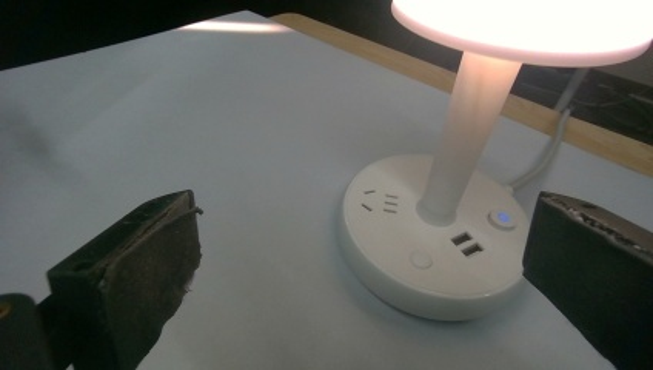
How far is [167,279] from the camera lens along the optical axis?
0.235 feet

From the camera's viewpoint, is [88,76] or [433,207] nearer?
[433,207]

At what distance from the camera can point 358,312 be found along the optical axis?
0.190 metres

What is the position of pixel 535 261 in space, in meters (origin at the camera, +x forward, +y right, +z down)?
(0.086, 0.054, 0.020)

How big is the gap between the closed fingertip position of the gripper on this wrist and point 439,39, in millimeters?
67

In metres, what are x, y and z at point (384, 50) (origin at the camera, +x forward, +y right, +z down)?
(0.495, 0.086, -0.199)

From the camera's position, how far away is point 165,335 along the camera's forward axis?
17.7 centimetres

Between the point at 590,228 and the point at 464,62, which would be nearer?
the point at 590,228

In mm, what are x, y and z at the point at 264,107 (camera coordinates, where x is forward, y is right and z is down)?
(341, -63, -79)

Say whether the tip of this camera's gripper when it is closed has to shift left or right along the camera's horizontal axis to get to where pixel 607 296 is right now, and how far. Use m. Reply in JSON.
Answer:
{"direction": "right", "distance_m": 0.048}

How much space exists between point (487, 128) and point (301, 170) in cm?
15.3

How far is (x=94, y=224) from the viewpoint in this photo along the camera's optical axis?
0.743 feet

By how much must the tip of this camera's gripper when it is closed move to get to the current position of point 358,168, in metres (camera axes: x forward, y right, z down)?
(0.166, 0.018, -0.020)

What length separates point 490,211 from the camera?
208 millimetres

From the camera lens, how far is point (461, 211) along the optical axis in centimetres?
20.8

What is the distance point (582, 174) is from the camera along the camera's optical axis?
0.936 feet

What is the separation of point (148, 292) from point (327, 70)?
0.378 metres

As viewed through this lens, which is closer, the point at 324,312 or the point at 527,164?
the point at 324,312

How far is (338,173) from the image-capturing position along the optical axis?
0.273 meters

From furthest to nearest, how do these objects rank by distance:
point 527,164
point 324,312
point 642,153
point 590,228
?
point 642,153, point 527,164, point 324,312, point 590,228

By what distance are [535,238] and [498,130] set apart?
27.9cm

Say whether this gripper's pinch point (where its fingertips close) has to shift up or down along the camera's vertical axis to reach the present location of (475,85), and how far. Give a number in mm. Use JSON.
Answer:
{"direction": "up", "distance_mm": 49}

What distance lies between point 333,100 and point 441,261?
223 mm

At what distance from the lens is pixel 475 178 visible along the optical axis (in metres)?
0.232

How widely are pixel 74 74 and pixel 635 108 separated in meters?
2.247

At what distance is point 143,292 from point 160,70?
1.297 ft

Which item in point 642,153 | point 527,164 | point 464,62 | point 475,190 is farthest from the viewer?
point 642,153
